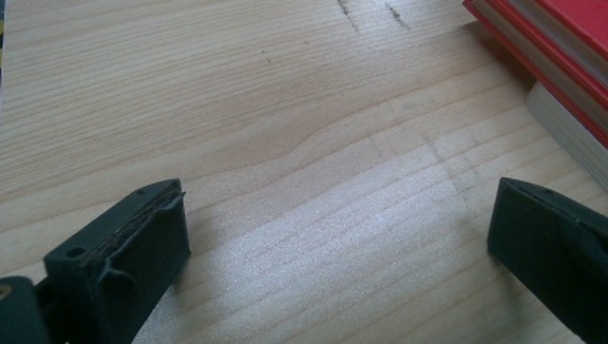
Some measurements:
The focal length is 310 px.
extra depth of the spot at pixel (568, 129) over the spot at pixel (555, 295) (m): 0.040
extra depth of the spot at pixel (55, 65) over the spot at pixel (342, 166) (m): 0.023
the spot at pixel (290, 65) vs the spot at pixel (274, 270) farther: spot at pixel (290, 65)
